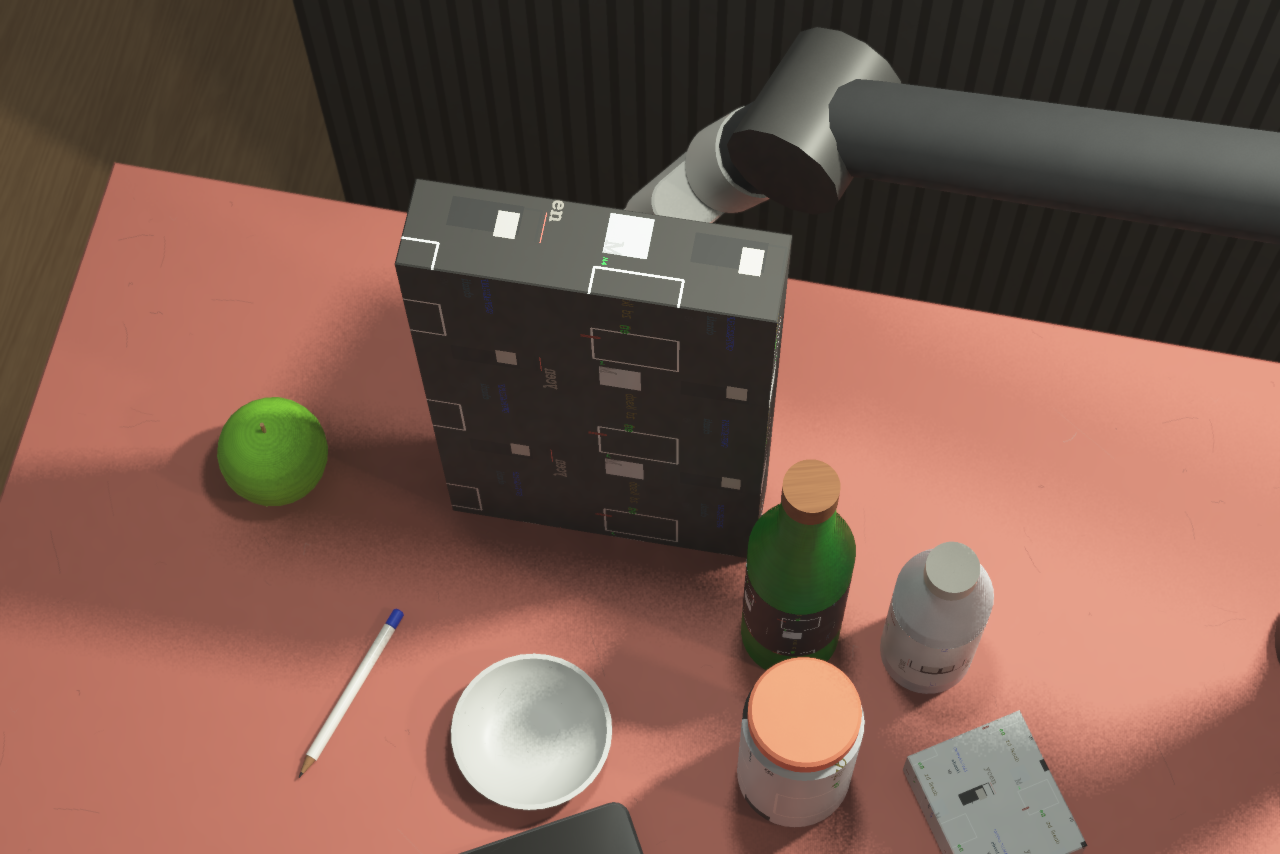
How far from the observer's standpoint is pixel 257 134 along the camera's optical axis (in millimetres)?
2566

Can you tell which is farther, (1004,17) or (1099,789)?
(1004,17)

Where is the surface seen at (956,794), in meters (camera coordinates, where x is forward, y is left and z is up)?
(1.311, -0.183, -0.212)

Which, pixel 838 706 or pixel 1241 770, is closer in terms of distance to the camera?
pixel 838 706

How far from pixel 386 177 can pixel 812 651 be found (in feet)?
3.222

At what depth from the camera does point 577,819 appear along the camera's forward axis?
133.0 centimetres

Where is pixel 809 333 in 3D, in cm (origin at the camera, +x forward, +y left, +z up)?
(146.5, -10.9, 6.0)

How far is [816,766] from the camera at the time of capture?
4.000ft

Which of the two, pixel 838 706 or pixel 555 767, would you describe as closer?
pixel 838 706

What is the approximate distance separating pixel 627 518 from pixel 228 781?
28.5 cm

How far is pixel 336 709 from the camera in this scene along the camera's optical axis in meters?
1.360

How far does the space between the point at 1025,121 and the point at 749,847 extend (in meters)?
0.486

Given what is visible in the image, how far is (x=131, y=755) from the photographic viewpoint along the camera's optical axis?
53.45 inches

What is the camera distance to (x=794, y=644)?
4.315ft

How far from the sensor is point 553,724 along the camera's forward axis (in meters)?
1.358

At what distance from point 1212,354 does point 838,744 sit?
16.23 inches

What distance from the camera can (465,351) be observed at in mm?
1197
